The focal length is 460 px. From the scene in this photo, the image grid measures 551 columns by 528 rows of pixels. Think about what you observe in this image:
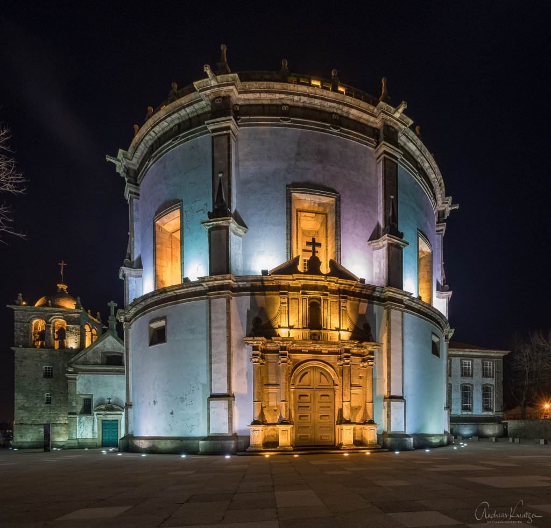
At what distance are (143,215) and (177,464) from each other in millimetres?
15041

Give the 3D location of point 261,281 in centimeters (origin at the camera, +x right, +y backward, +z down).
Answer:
(-61, -1955, 76)

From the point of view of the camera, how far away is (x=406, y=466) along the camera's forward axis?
1251 cm

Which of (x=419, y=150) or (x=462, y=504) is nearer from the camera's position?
(x=462, y=504)

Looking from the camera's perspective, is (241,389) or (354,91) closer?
(241,389)

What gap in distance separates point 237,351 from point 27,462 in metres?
9.59

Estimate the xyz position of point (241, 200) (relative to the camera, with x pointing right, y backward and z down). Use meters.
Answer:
(-1.55, -21.14, -2.93)

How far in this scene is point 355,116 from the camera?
23.0 m

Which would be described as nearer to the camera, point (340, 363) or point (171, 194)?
point (340, 363)

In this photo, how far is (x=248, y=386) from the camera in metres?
18.8

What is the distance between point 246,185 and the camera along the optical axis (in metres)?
21.3

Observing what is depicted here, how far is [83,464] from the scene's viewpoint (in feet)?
51.0

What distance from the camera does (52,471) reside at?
1355 cm

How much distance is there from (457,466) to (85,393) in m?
36.2

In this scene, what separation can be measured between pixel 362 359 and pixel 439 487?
11.3 m

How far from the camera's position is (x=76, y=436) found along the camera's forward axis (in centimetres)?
3862

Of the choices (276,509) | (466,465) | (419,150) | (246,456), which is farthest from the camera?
(419,150)

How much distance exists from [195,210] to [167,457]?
10833mm

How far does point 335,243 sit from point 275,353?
6114 millimetres

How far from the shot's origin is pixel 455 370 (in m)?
49.3

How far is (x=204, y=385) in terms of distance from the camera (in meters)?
19.2

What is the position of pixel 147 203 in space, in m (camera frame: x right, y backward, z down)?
(-7.06, -25.17, -3.31)

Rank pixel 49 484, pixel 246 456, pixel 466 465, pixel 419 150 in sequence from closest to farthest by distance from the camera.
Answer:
pixel 49 484
pixel 466 465
pixel 246 456
pixel 419 150
